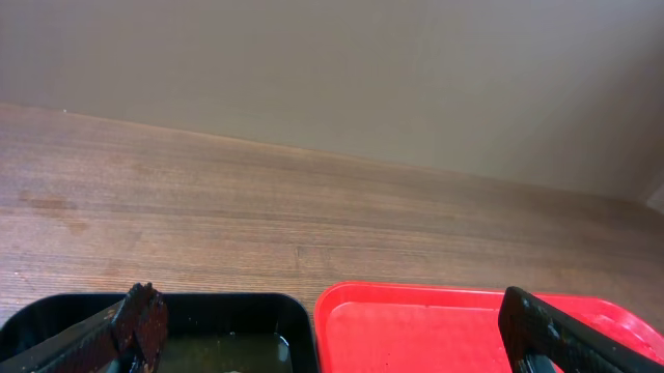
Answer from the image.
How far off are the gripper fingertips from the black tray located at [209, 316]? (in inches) 7.7
